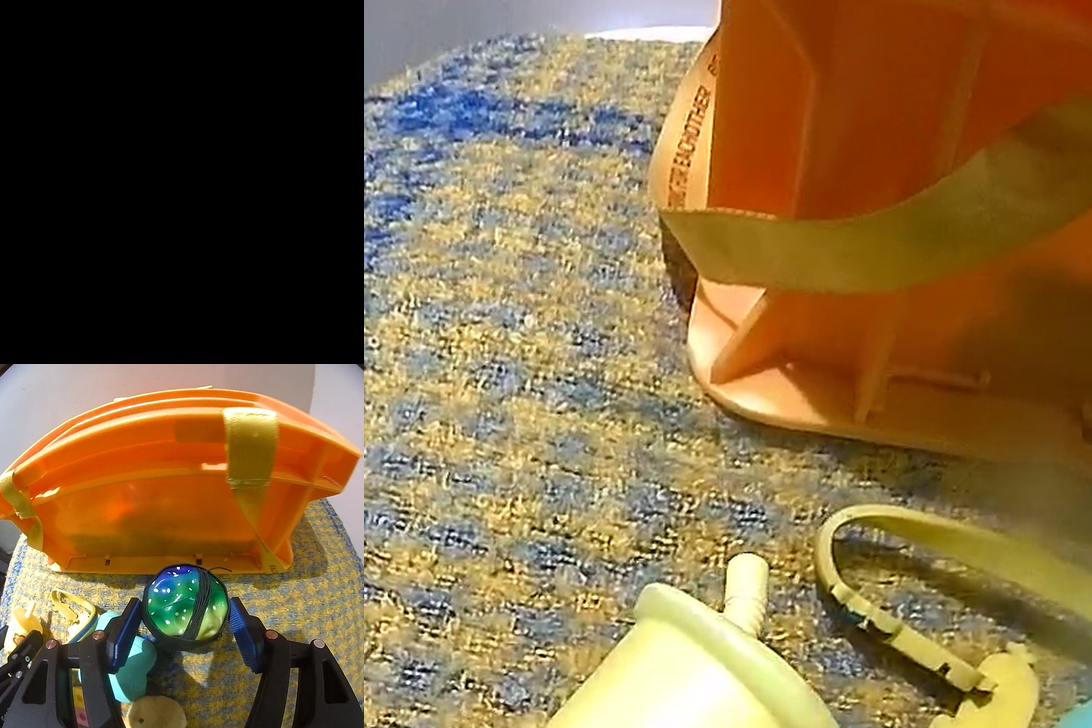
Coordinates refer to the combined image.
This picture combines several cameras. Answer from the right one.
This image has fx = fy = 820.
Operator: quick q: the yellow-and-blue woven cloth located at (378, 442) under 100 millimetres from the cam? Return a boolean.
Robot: false
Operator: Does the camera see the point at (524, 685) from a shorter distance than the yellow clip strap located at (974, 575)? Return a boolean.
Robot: true
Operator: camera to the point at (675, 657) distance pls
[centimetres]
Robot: 10.2
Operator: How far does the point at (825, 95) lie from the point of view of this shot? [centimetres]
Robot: 12.8
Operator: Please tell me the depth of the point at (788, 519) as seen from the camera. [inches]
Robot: 6.8
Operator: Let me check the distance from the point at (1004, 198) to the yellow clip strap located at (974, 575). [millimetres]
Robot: 82
